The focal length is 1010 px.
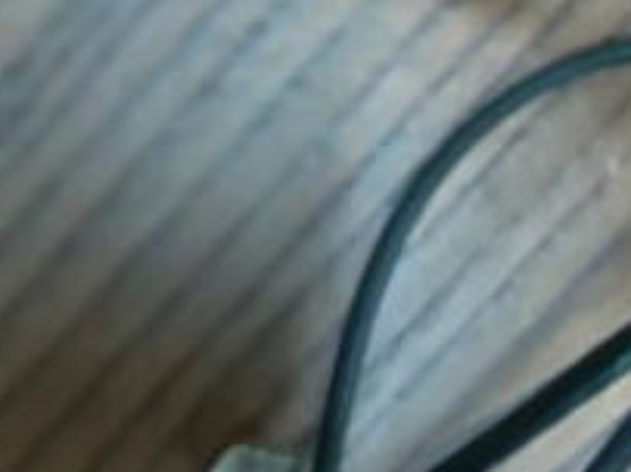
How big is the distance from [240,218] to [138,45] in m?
0.028

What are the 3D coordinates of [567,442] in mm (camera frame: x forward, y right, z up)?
(151, 39, -32)

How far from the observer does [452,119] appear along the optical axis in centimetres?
15.1

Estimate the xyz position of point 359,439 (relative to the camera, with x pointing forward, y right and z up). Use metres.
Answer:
(0.148, 0.007, -0.030)

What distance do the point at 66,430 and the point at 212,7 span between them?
0.063 m

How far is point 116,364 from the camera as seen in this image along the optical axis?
14.5cm

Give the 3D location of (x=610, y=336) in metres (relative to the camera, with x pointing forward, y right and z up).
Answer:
(0.152, 0.046, -0.016)

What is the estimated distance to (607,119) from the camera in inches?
6.02

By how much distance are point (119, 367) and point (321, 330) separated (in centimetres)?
2.9

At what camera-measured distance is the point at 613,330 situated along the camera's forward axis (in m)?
0.152

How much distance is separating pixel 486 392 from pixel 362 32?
56mm

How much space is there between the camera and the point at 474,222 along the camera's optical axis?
5.92 inches

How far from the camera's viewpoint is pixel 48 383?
0.144 metres

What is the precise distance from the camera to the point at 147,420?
0.145 meters

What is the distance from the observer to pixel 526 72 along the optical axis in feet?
0.498

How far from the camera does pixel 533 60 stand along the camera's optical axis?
0.152 meters

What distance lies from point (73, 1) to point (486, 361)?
7.8 centimetres

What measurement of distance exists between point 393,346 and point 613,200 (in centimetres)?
4.1
